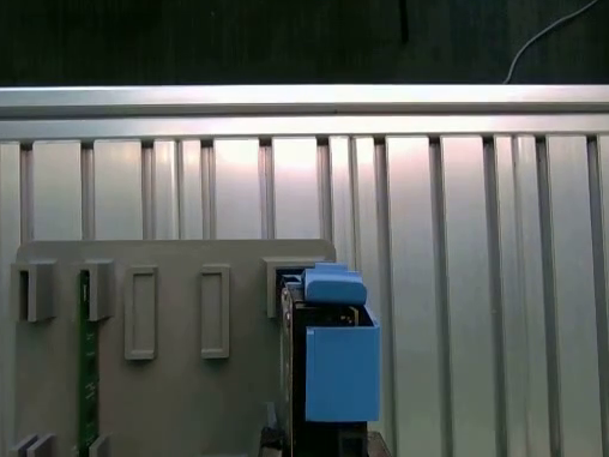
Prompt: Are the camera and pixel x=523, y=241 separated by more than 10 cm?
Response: yes

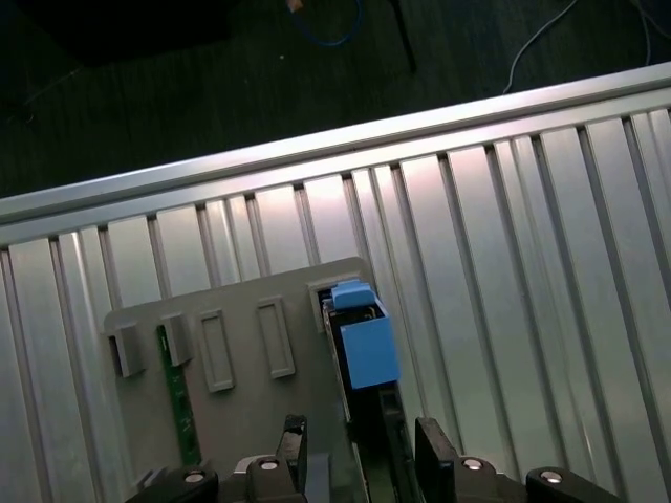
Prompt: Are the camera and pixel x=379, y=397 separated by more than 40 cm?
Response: no

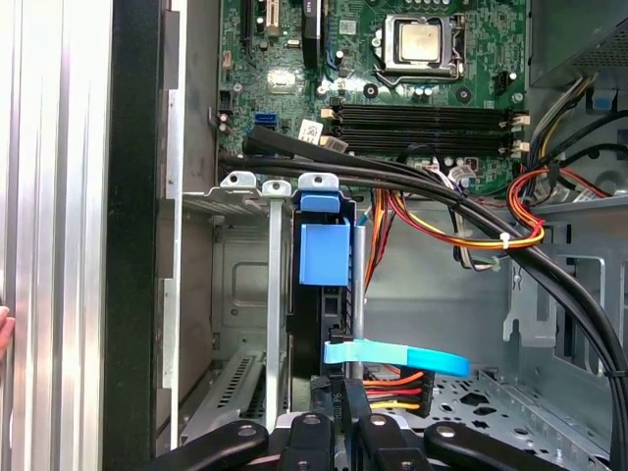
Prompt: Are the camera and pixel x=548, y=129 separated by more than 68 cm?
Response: no

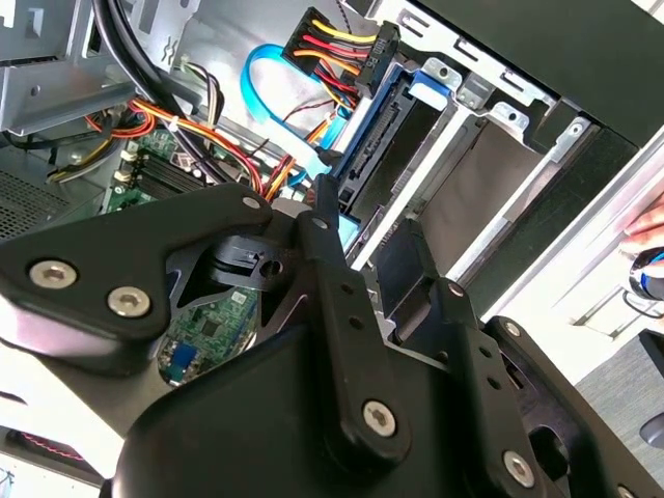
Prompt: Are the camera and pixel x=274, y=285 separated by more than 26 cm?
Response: no

